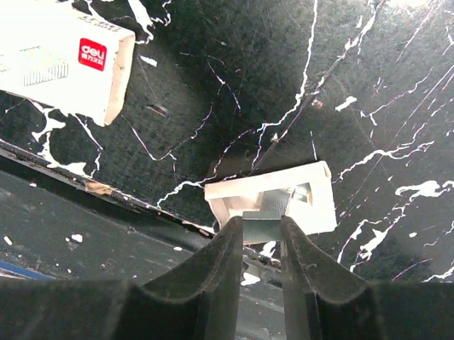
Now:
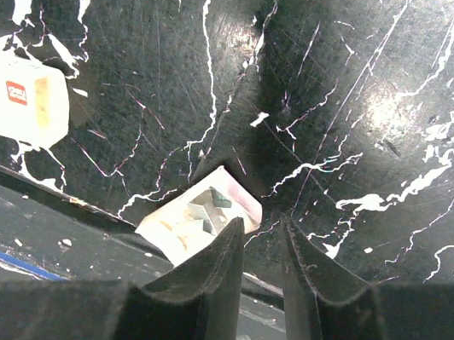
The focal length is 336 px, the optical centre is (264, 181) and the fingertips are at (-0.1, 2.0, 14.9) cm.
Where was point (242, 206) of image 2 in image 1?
[307, 193]
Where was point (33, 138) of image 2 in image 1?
[97, 111]
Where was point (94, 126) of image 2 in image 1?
[155, 101]
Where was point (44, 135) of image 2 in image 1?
[114, 106]
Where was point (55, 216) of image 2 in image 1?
[68, 208]
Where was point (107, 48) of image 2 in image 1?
[197, 12]
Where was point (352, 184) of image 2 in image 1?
[416, 171]
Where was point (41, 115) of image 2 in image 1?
[115, 82]
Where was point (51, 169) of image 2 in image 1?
[84, 150]
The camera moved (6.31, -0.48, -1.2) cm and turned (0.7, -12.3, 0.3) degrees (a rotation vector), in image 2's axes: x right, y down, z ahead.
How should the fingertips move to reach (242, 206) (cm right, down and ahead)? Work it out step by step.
In image 1: (307, 193)
Lens distortion: small
Corrected for the turn = (307, 193) rotated by (-0.7, 12.3, -0.3) degrees = (384, 197)
Disparity in x = 384 - 242 = 142 px
Pixels from centre = 384 - 264 = 120 px
Depth = (focal length * move right - pixels from centre * move ahead) / disparity = (336 * 6.31 - 120 * (-1.2)) / 142 = (2120.16 - (-144)) / 142 = 2264.16 / 142 = 15.9 cm
Right of the camera = (x - centre x) * depth / focal length = (242 - 264) * 15.9 / 336 = -1.0 cm
Down from the camera = (y - centre y) * depth / focal length = (206 - 181) * 15.9 / 336 = 1.2 cm
From the fingertips = (right, down, depth) - fingertips = (-1.0, 1.2, 15.9) - (-0.1, 2.0, 14.9) = (-0.9, -0.8, 1.0) cm
Between the fingers? maybe
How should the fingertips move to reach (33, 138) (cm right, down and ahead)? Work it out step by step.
In image 1: (97, 111)
Lens distortion: small
Corrected for the turn = (97, 111) rotated by (-0.7, 12.3, -0.3) degrees = (179, 121)
Disparity in x = 179 - 33 = 146 px
Pixels from centre = 179 - 264 = -85 px
Depth = (focal length * move right - pixels from centre * move ahead) / disparity = (336 * 6.31 - (-85) * (-1.2)) / 146 = (2120.16 - 102) / 146 = 2018.16 / 146 = 13.8 cm
Right of the camera = (x - centre x) * depth / focal length = (33 - 264) * 13.8 / 336 = -9.5 cm
Down from the camera = (y - centre y) * depth / focal length = (138 - 181) * 13.8 / 336 = -1.8 cm
From the fingertips = (right, down, depth) - fingertips = (-9.5, -1.8, 13.8) - (-0.1, 2.0, 14.9) = (-9.4, -3.8, -1.1) cm
Between the fingers? no
